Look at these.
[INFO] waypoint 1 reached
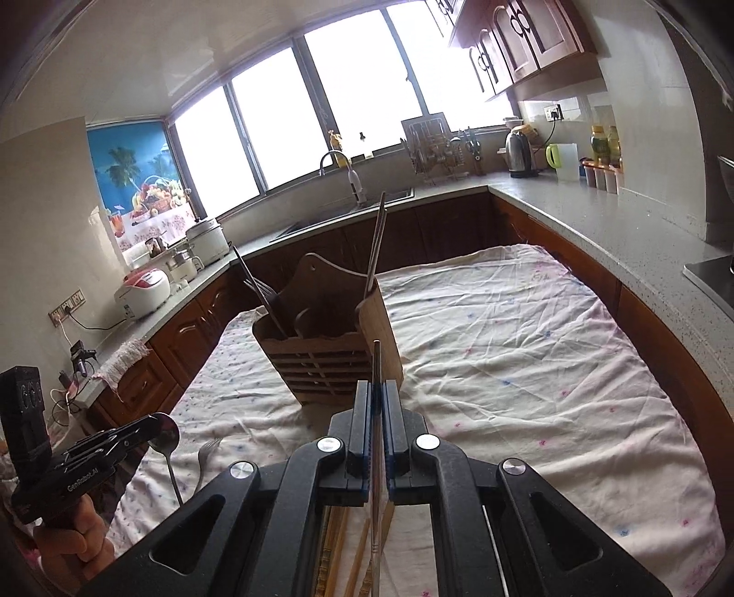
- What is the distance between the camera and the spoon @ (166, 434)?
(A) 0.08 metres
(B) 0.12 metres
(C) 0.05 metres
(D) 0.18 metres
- (D) 0.18 metres
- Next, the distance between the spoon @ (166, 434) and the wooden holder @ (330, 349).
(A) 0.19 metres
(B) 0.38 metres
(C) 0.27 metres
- (A) 0.19 metres
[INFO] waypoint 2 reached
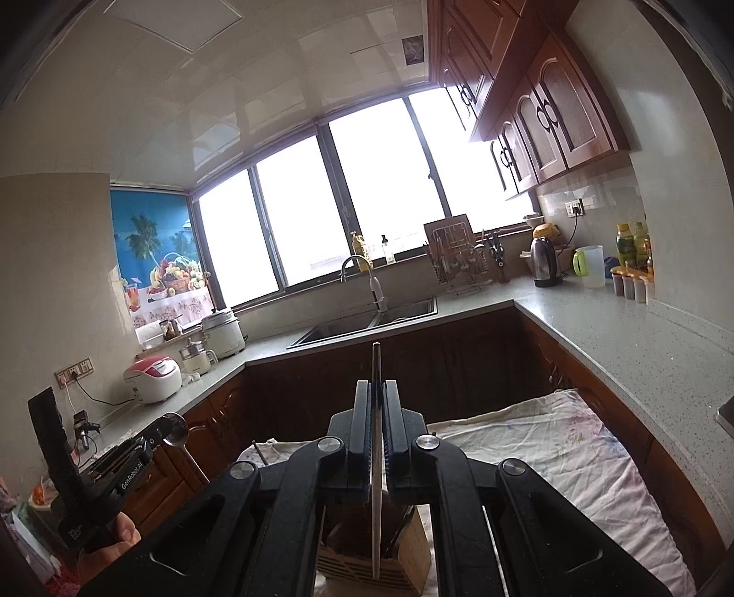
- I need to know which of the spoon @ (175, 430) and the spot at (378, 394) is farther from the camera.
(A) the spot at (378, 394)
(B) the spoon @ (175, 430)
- (B) the spoon @ (175, 430)
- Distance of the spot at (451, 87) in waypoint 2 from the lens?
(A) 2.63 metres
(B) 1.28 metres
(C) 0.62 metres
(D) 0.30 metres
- (B) 1.28 metres
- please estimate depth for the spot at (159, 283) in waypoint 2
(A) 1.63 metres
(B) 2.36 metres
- (A) 1.63 metres
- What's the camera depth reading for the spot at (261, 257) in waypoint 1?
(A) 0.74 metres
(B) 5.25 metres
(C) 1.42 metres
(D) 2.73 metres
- (C) 1.42 metres
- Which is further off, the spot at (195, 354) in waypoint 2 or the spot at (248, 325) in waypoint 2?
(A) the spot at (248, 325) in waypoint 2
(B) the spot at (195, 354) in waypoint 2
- (A) the spot at (248, 325) in waypoint 2
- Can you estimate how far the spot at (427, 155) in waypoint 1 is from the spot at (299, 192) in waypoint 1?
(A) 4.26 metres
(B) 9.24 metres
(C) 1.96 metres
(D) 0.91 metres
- (D) 0.91 metres
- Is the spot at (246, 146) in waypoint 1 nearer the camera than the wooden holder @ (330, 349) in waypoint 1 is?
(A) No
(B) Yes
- (A) No
